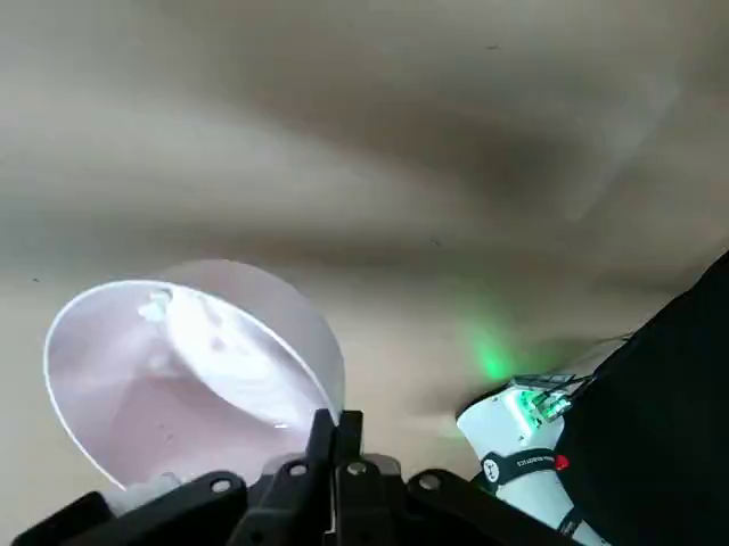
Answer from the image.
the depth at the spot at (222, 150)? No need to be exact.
14in
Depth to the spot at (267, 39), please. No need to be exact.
12in
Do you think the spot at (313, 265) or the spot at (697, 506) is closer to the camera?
the spot at (313, 265)
